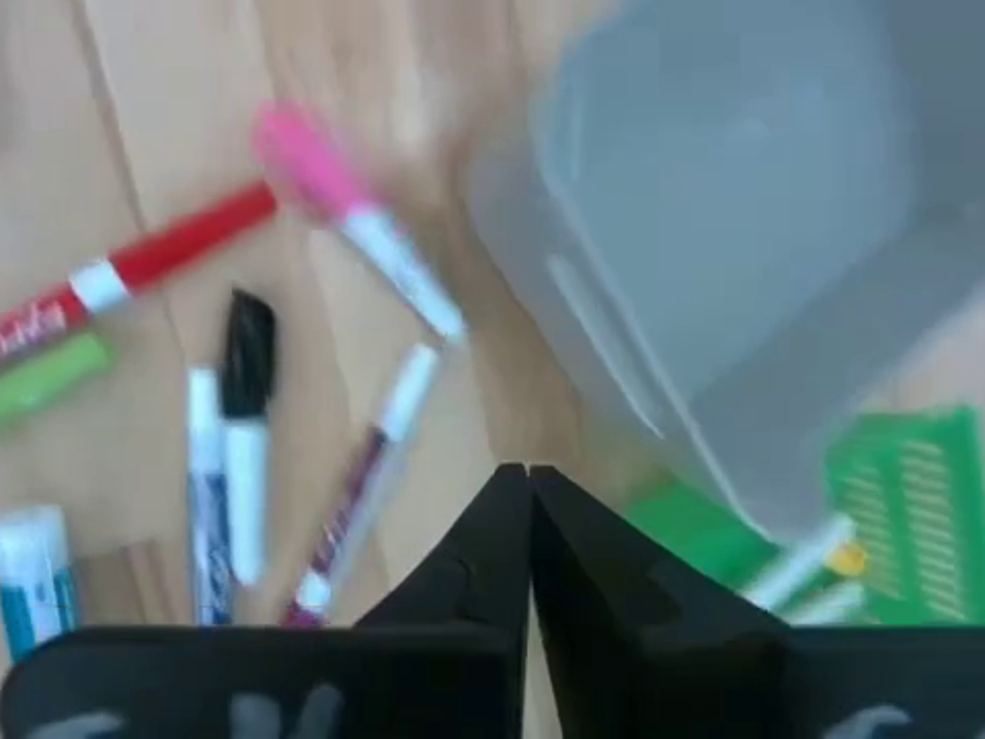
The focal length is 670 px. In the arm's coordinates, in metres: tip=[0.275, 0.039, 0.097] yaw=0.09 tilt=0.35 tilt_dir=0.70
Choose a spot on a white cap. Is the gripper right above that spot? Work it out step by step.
White cap: at (25, 532)
Where the gripper would land: (397, 376)
Error right in the picture ≈ -0.107 m
Error up in the picture ≈ -0.037 m
Picture right, in the arm's axes = (cos(yaw), sin(yaw)) = (cos(0.09), sin(0.09)) = (0.996, 0.090)
Picture up, in the arm's axes = (-sin(yaw), cos(yaw)) = (-0.090, 0.996)
Move = error right × picture right + error up × picture up = -0.107 × (0.996, 0.090) + (-0.037) × (-0.090, 0.996) = (-0.103, -0.046) m
New position = tip + move = (0.275, 0.039) + (-0.103, -0.046) = (0.172, -0.007) m
Length of the move = √((-0.103)² + (-0.046)²) = 0.113 m
Lined up (within 0.02 m)? 0.113 ≥ 0.02, so no
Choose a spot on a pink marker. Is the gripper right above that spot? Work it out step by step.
Pink marker: at (300, 154)
Where the gripper would land: (397, 376)
Error right in the picture ≈ -0.028 m
Error up in the picture ≈ 0.069 m
Picture right, in the arm's axes = (cos(yaw), sin(yaw)) = (cos(0.09), sin(0.09)) = (0.996, 0.090)
Picture up, in the arm's axes = (-sin(yaw), cos(yaw)) = (-0.090, 0.996)
Move = error right × picture right + error up × picture up = -0.028 × (0.996, 0.090) + 0.069 × (-0.090, 0.996) = (-0.034, 0.066) m
New position = tip + move = (0.275, 0.039) + (-0.034, 0.066) = (0.241, 0.105) m
Length of the move = √((-0.034)² + 0.066²) = 0.074 m
Lined up (within 0.02 m)? 0.074 ≥ 0.02, so no
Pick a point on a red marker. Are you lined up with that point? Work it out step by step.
Red marker: at (140, 265)
Where the gripper would land: (397, 376)
Error right in the picture ≈ -0.073 m
Error up in the picture ≈ 0.036 m
Picture right, in the arm's axes = (cos(yaw), sin(yaw)) = (cos(0.09), sin(0.09)) = (0.996, 0.090)
Picture up, in the arm's axes = (-sin(yaw), cos(yaw)) = (-0.090, 0.996)
Move = error right × picture right + error up × picture up = -0.073 × (0.996, 0.090) + 0.036 × (-0.090, 0.996) = (-0.076, 0.029) m
New position = tip + move = (0.275, 0.039) + (-0.076, 0.029) = (0.199, 0.068) m
Length of the move = √((-0.076)² + 0.029²) = 0.081 m
Lined up (within 0.02 m)? 0.081 ≥ 0.02, so no
